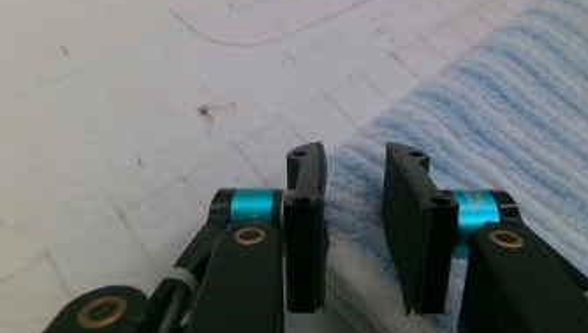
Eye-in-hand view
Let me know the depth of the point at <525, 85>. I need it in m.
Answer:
0.152 meters
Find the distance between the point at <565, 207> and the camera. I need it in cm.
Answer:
11.2 centimeters
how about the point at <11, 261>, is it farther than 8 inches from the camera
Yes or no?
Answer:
no
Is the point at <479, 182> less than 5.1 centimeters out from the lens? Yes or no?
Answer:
no
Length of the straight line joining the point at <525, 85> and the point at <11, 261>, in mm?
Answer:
186 millimeters
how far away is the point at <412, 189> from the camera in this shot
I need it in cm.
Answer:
7.9 centimeters
